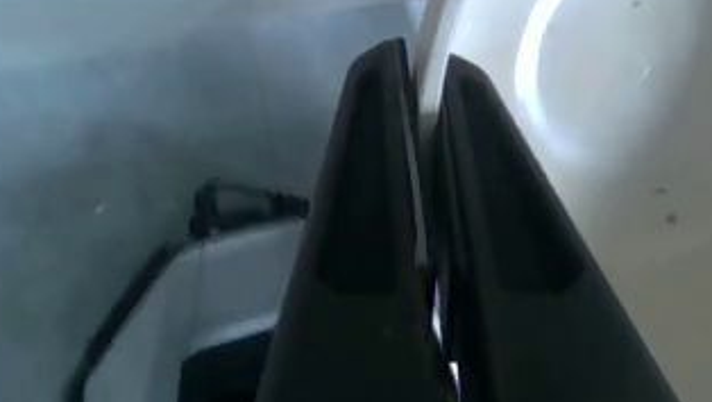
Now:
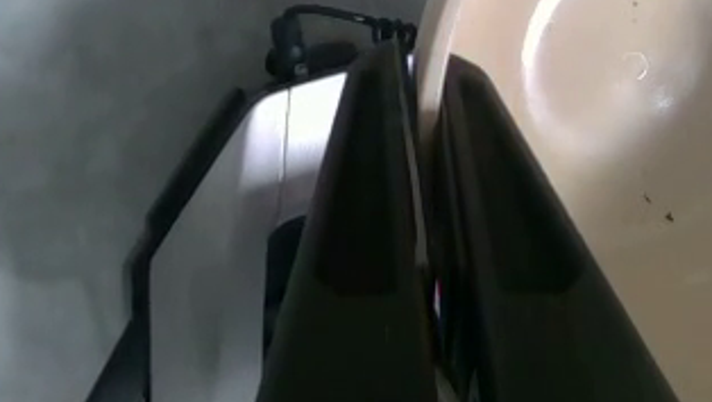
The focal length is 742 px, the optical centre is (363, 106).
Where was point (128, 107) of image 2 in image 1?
[74, 258]
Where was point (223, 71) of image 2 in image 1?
[157, 230]
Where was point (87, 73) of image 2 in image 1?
[43, 229]
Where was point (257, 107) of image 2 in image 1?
[176, 261]
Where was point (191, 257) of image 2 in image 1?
[116, 381]
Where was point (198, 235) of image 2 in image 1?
[123, 362]
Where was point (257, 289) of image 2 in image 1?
out of view
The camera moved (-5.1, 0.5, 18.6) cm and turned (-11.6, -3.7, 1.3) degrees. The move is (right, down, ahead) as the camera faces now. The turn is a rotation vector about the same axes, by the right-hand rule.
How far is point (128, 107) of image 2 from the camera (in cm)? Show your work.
In image 1: (74, 258)
Lens distortion: small
Without the rotation = (74, 258) rotated by (11.6, 3.7, -1.3) degrees = (135, 110)
Shift in x = 135 - 128 = 7 px, too small to triangulate
Estimated depth ≈ 71.4 cm
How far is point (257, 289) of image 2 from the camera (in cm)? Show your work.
In image 1: out of view, so can't triangulate
Estimated depth ≈ 54.0 cm
